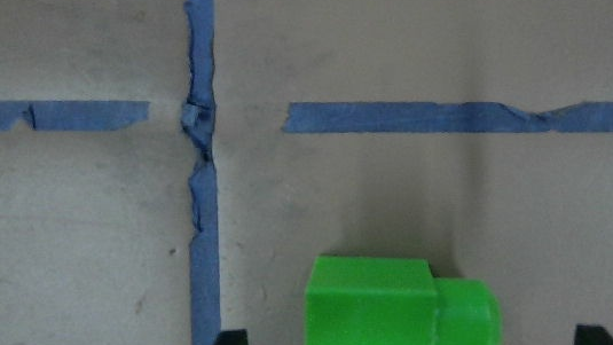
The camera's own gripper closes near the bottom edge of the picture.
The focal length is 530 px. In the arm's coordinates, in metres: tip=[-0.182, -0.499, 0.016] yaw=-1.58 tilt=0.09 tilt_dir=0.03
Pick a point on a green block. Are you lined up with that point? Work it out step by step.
Green block: at (387, 324)
Spot straight below the gripper: (408, 339)
Offset right in the picture ≈ -0.006 m
Offset up in the picture ≈ 0.008 m
Picture right, in the arm's axes = (cos(yaw), sin(yaw)) = (cos(-1.58), sin(-1.58)) = (-0.009, -1.000)
Picture up, in the arm's axes = (-sin(yaw), cos(yaw)) = (1.000, -0.009)
Move = offset right · picture right + offset up · picture up = -0.006 · (-0.009, -1.000) + 0.008 · (1.000, -0.009) = (0.008, 0.006) m
Target = tip + move = (-0.182, -0.499) + (0.008, 0.006) = (-0.174, -0.493) m
Distance to move = √(0.008² + 0.006²) = 0.010 m
Lined up (within 0.02 m)? 0.010 < 0.02, so yes
